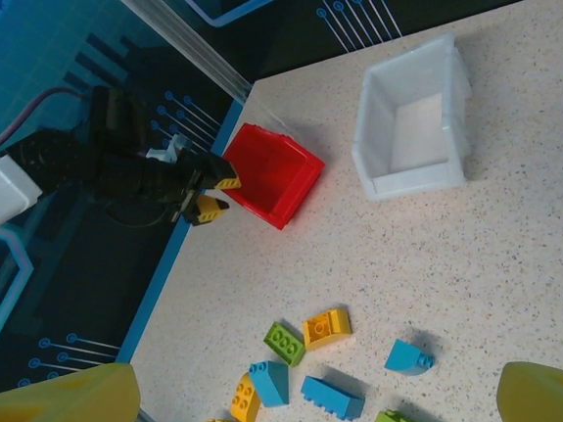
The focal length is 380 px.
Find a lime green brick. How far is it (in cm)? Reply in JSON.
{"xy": [282, 342], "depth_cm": 50.1}
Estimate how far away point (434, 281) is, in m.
0.418
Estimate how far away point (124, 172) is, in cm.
46.2
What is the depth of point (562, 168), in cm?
38.2
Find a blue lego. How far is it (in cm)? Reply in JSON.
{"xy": [325, 396], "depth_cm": 40.7}
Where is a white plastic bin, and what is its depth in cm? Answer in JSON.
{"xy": [410, 146], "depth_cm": 50.8}
